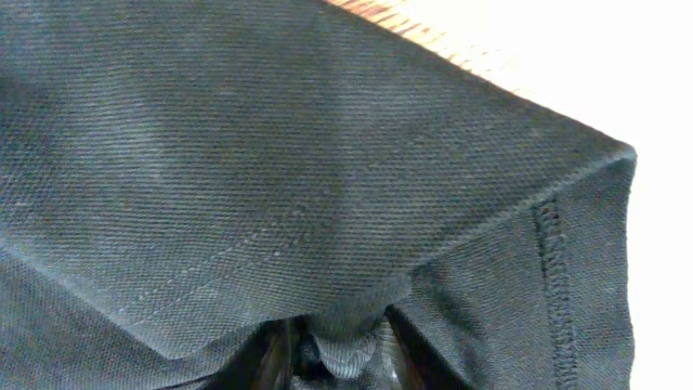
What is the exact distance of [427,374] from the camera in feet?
0.193

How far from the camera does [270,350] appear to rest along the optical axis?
0.220 ft

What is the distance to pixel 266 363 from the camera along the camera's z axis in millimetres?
64

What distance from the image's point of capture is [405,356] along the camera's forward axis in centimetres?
6.7

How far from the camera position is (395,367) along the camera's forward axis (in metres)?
0.075

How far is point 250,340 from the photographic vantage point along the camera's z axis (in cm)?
7.0

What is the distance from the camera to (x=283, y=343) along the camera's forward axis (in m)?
0.077

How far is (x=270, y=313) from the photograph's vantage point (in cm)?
7.7

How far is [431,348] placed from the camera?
6.8 cm
